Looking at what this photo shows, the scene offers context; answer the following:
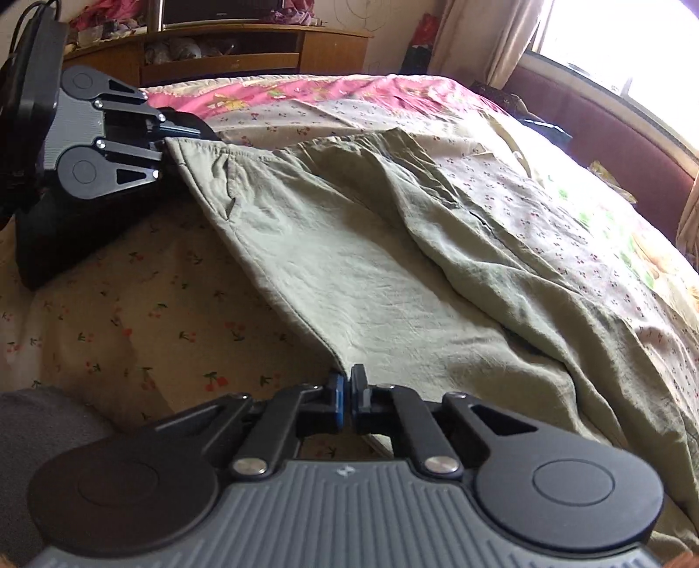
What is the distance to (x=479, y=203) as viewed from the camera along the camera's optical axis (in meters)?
0.380

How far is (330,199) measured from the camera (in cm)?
27.1

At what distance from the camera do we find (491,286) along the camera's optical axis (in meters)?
0.245

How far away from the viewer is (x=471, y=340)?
208mm

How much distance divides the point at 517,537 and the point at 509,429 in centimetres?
3.4

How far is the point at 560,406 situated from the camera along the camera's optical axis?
180 millimetres

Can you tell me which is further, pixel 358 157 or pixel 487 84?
pixel 487 84

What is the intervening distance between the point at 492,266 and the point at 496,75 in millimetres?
2017

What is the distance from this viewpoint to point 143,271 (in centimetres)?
21.7

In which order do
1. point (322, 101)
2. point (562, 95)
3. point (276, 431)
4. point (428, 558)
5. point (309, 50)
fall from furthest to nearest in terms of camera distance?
point (562, 95) → point (309, 50) → point (322, 101) → point (276, 431) → point (428, 558)

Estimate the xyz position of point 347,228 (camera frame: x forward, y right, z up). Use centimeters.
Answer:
(26.4, 0.3, 5.3)

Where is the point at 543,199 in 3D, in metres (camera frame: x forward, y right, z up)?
(0.443, 0.323, 0.152)

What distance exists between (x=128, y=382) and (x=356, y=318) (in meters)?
0.150

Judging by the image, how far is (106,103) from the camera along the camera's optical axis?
16.3 centimetres

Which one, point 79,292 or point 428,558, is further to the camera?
point 79,292

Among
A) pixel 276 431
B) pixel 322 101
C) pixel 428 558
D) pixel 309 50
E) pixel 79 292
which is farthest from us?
pixel 309 50

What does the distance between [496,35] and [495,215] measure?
2027mm

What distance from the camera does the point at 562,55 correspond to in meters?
1.413

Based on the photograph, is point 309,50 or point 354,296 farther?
point 309,50

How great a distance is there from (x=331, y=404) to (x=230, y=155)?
0.226 meters

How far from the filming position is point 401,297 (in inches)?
8.85

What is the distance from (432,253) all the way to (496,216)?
19.0 cm

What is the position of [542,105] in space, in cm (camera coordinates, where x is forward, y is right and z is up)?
(147.5, 121.5, 115.1)
